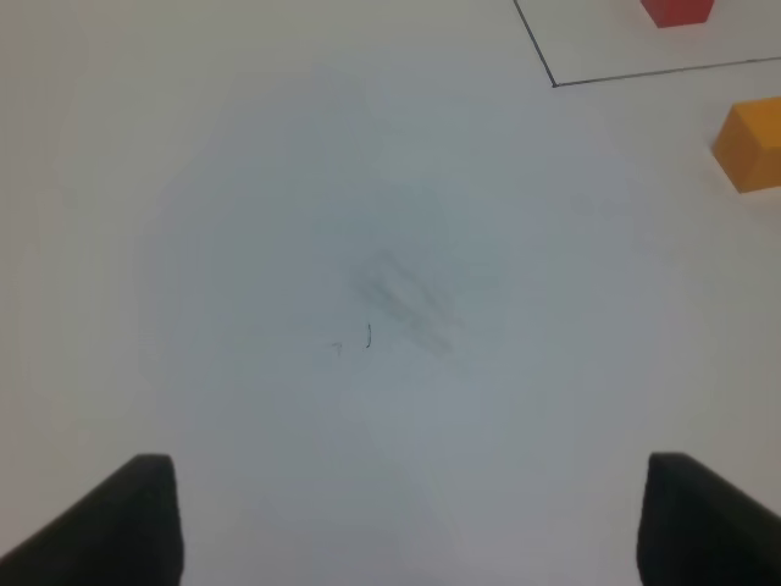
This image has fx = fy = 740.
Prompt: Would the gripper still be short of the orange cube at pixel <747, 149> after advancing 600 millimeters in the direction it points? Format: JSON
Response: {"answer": false}

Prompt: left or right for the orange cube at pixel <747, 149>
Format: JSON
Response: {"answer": "right"}

